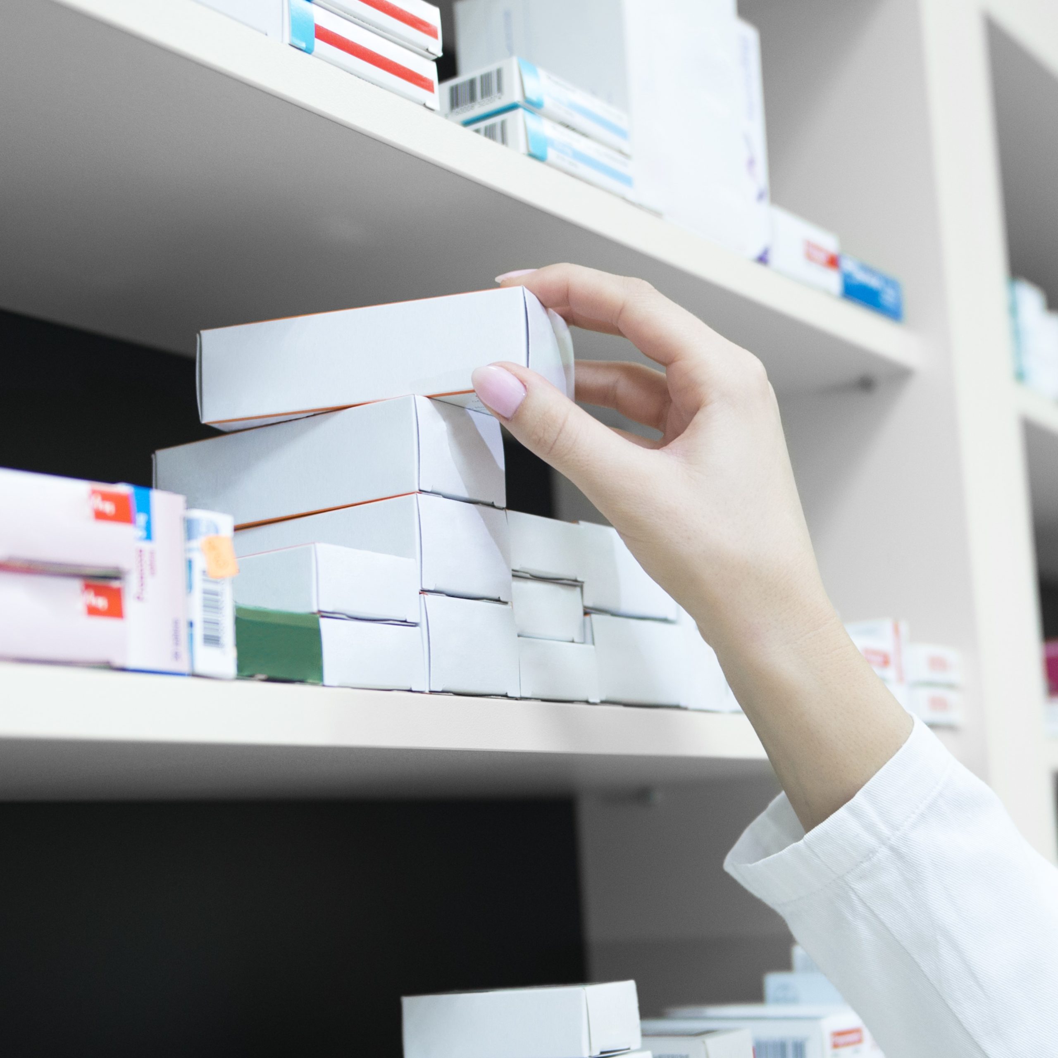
### What's the distance to the small white box on lower shelf at column 345, row 444 from the camera position?
A. 0.262 m
B. 0.711 m
C. 0.159 m
D. 0.432 m
B

### From this vantage point, how far off is the medicine box held in hand at column 376, row 357?
A. 1.541 m
B. 0.714 m
C. 0.331 m
B

### how far apart the medicine box held in hand at column 376, row 357 and the sleeve cuff at column 844, row 830
A. 0.415 m
B. 0.135 m
C. 0.237 m
D. 0.077 m
C

### Please estimate how far the red and white box at column 805, row 251 lies from the small white box on lower shelf at column 345, row 444.
A. 0.337 m
B. 0.166 m
C. 0.684 m
D. 0.082 m
A

### Please report the distance between the lens and the sleeve cuff.
A. 0.716 m
B. 1.211 m
A

